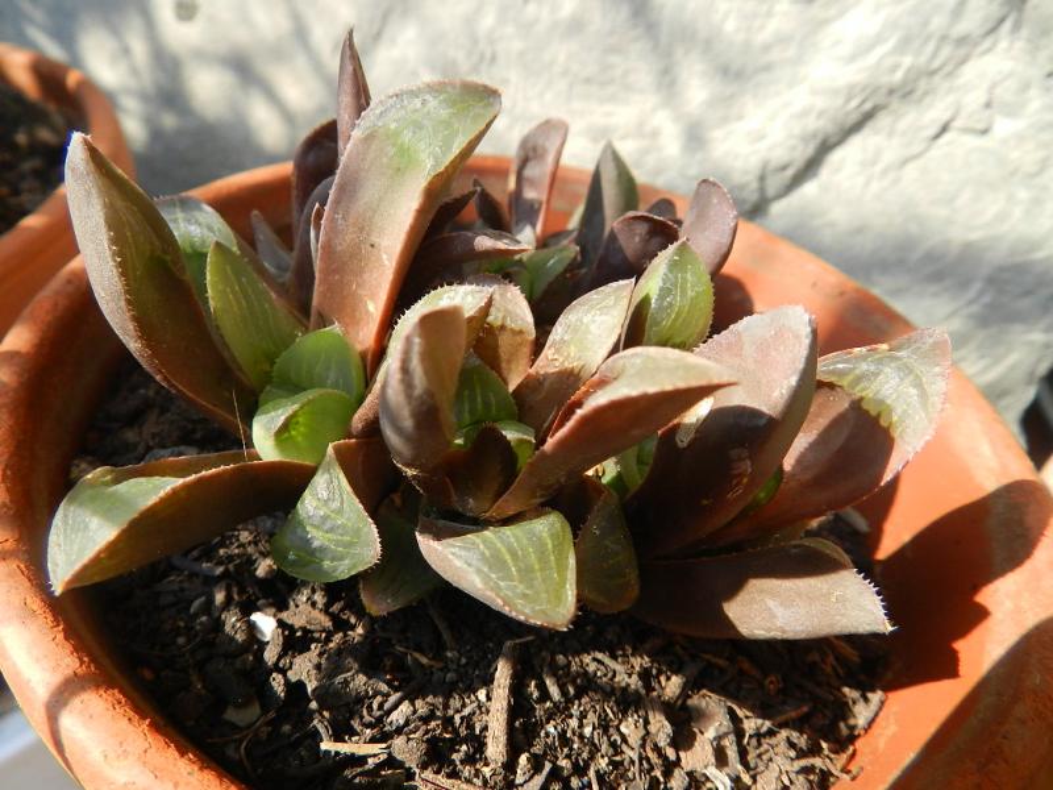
- So how long's the purple-tinged leaf near (148, 285)? (Unit: millimetres) Just the number.
= 44
- What's the grasp width for the wood chip near (500, 706)? (Unit: millimetres) Just the number.
= 3
- How far are the wood chip near (500, 706) and the rosette of succulent leaves near (490, 385) from each other? (Unit: millimetres) Just the number.
= 43
